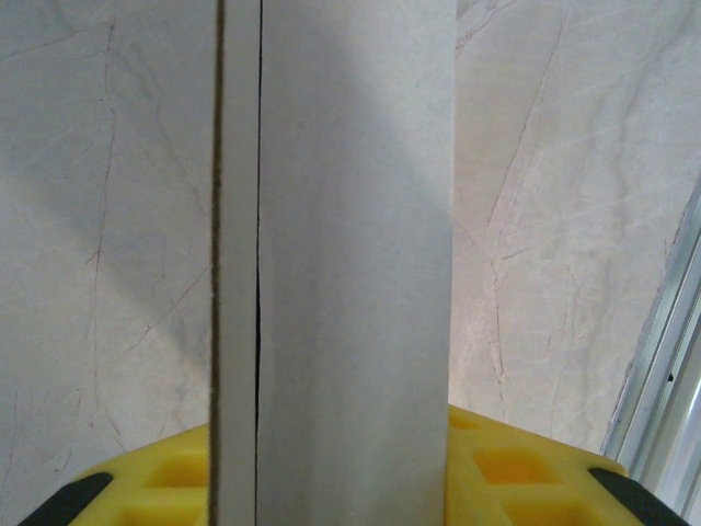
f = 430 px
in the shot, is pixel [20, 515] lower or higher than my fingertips lower
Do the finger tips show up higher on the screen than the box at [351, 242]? no
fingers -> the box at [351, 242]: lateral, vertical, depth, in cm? 0.0 cm to the right, 4.6 cm up, 0.6 cm back
